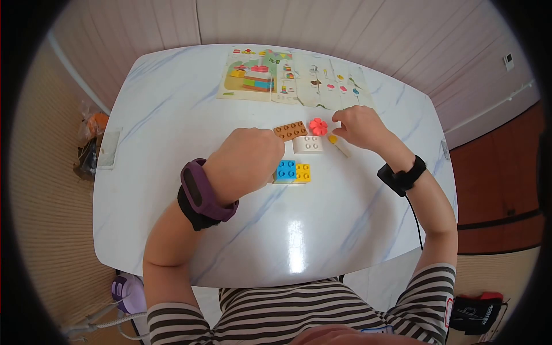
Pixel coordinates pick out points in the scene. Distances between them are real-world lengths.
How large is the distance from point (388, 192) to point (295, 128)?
26.7cm

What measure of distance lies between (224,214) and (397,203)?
1.324 feet

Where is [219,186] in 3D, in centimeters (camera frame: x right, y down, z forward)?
(-5.7, 1.3, 16.3)

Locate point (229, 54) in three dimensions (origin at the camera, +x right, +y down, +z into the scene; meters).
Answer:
(-0.132, -0.316, 0.379)

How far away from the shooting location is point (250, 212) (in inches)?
12.19

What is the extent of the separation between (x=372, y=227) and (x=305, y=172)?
0.20m

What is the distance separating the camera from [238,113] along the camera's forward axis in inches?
13.70

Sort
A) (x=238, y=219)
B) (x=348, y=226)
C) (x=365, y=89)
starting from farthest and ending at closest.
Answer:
(x=365, y=89)
(x=348, y=226)
(x=238, y=219)

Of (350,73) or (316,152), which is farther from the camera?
(350,73)

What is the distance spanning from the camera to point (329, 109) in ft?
1.27

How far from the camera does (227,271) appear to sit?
0.28m

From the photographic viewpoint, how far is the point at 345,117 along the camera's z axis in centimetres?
27.3

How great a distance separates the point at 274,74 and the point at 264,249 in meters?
0.39

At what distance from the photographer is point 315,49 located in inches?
17.77

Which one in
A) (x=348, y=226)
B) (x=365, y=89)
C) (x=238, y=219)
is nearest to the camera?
(x=238, y=219)

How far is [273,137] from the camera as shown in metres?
0.20

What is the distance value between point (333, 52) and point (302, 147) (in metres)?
0.39

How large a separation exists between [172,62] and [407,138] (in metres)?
0.71

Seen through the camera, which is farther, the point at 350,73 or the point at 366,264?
the point at 350,73

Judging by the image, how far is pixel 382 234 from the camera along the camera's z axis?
13.50 inches

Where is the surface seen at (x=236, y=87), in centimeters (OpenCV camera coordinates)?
(-9.5, -19.4, 35.8)

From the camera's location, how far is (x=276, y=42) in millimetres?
422
